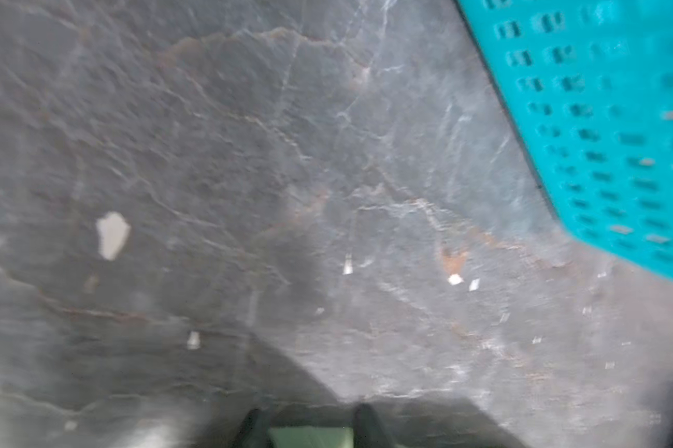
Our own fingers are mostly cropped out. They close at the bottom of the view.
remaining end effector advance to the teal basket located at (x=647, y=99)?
4.0 centimetres in the pointing direction.
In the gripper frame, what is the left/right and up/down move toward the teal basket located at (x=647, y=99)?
The gripper should go 9.5 centimetres right and 7.6 centimetres up.
